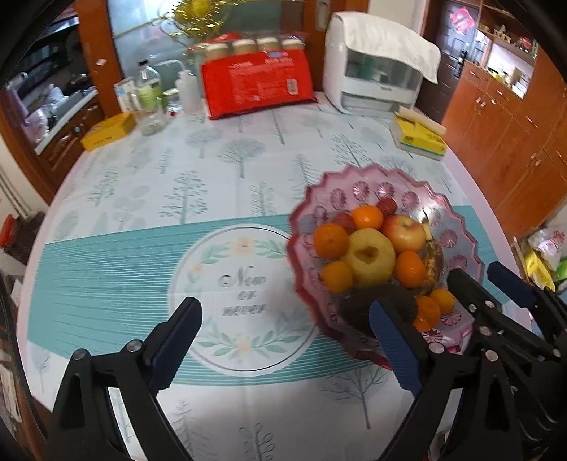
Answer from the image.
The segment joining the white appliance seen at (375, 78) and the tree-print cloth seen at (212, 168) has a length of 45.6 centimeters.
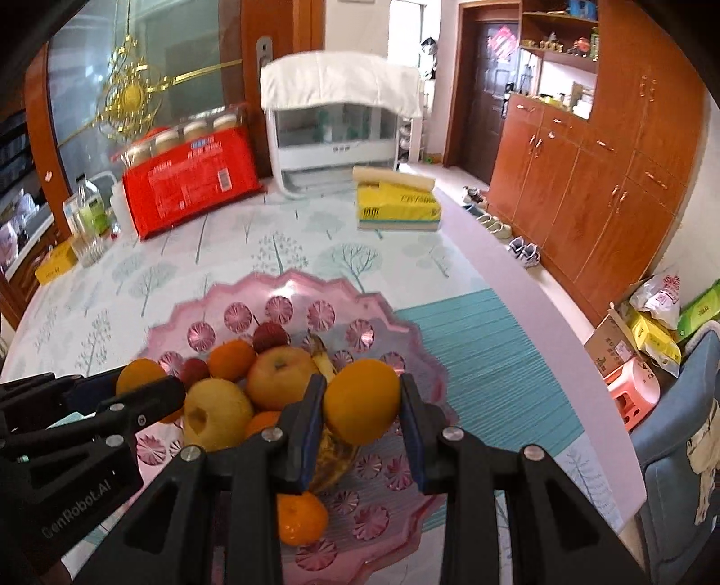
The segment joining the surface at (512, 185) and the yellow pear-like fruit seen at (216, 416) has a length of 216.1 centimeters.
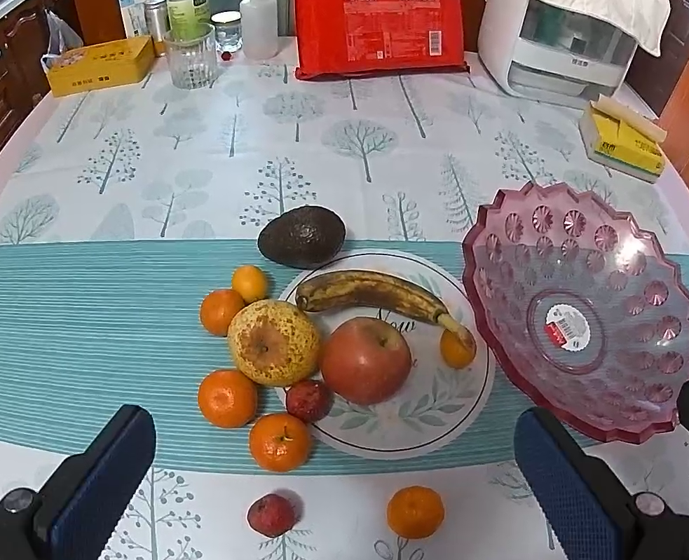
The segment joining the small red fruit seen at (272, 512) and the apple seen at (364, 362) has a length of 12.7 centimeters.
